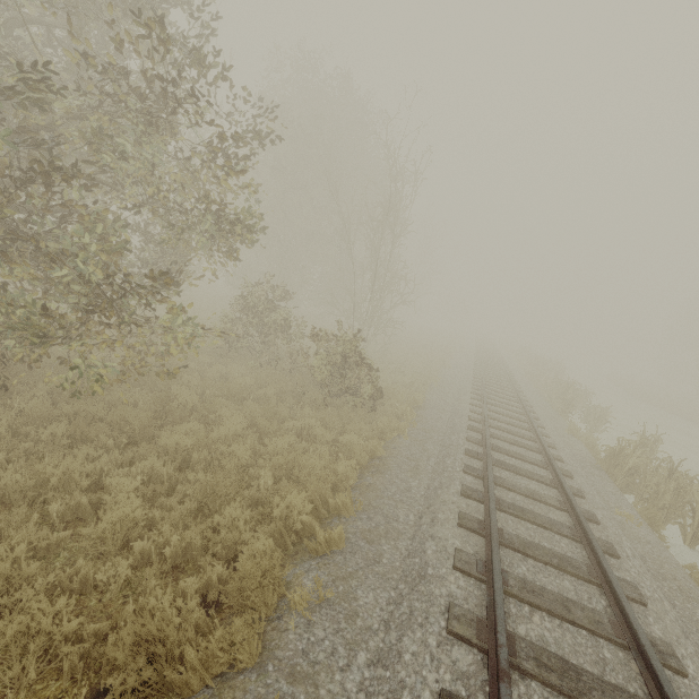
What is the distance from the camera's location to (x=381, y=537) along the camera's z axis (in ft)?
16.5

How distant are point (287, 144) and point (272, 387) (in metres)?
17.8

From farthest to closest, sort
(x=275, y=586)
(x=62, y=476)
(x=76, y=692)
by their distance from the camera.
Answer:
(x=62, y=476), (x=275, y=586), (x=76, y=692)

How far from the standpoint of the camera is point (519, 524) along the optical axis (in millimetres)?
5999

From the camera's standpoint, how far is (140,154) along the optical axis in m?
6.60

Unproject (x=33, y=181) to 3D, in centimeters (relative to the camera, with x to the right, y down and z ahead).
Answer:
(-494, -263, 567)

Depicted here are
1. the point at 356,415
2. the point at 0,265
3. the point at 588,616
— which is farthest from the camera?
the point at 356,415

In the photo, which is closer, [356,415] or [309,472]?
[309,472]

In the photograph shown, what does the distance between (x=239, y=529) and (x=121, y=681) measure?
1997 millimetres

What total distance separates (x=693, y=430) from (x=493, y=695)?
102ft

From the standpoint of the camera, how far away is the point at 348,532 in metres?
5.07

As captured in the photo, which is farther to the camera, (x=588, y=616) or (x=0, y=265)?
(x=0, y=265)

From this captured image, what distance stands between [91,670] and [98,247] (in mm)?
5783

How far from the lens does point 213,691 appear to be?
299 centimetres

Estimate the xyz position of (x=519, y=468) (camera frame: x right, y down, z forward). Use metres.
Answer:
(3.84, 2.69, 8.16)

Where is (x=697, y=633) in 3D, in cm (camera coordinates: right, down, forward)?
(456, 373, 474)

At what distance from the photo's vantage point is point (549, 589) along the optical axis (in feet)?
14.9

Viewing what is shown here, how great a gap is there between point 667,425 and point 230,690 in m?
30.8

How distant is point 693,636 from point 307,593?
5.10 meters

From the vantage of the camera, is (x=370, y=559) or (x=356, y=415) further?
(x=356, y=415)

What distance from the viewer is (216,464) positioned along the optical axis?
641 centimetres

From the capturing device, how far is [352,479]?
6.80 meters

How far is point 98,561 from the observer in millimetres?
4222
